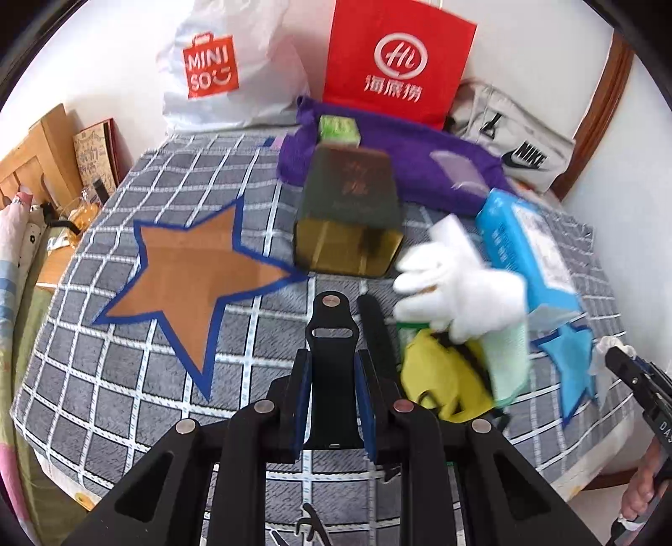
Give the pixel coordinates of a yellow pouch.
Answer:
(441, 378)

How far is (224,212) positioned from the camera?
239 millimetres

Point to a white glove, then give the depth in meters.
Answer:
(458, 286), 0.160 meters

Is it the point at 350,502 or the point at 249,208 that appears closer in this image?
the point at 350,502

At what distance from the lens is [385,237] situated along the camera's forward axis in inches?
7.00

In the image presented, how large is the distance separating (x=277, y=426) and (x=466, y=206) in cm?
31.4

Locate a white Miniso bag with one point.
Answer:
[223, 72]

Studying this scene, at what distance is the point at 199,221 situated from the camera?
229mm

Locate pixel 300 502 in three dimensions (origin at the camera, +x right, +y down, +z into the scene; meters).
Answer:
(-0.020, 0.135, 0.125)

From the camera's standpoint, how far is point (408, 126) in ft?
1.215

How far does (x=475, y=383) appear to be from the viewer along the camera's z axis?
6.44 inches

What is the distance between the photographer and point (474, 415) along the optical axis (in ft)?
0.499

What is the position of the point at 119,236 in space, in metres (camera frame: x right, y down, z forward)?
(-0.227, -0.060, 0.202)

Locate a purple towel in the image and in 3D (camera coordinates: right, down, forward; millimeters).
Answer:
(420,164), at (134, -193, 341)

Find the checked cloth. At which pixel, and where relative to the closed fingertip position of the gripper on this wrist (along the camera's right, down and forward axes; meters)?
[126,378], offset (-0.156, 0.031, 0.012)

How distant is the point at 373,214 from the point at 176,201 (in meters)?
0.220

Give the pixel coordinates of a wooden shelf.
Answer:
(38,156)

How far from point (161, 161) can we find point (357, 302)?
13.12 inches

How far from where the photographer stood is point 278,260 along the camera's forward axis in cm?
21.7

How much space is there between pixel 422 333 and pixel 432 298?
2.9 centimetres

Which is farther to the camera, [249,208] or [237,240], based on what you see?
[249,208]

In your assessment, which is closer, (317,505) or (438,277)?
(317,505)

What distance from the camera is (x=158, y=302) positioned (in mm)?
180
